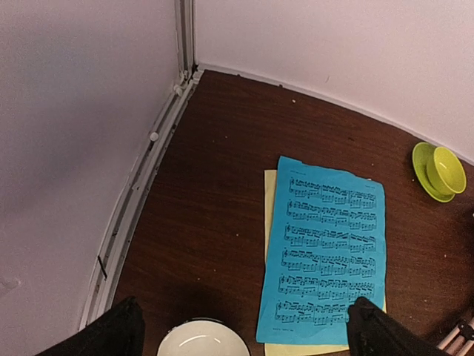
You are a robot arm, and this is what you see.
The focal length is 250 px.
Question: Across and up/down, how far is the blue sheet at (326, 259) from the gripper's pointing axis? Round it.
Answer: In the end effector's frame, pointing the fingers straight at the blue sheet at (326, 259) calls for a shift of 13 centimeters right and 17 centimeters down.

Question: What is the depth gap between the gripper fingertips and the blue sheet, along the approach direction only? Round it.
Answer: Only counting the approach direction, the blue sheet is forward of the fingertip plane by 22 centimeters.

